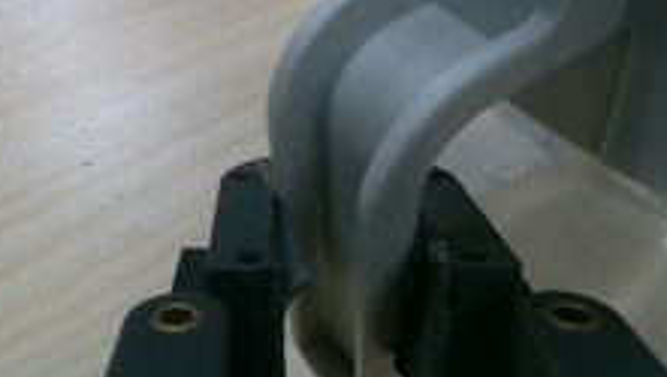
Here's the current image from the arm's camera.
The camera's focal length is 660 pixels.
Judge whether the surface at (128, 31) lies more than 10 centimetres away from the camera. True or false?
true
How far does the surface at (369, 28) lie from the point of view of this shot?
7.8 centimetres
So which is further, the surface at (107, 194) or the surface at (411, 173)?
the surface at (107, 194)
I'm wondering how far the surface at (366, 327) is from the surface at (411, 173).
2.2 centimetres
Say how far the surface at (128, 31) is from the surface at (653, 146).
19.6 centimetres
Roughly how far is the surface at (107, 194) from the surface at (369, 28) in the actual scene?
12.2 centimetres
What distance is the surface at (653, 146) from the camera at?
7.2 centimetres
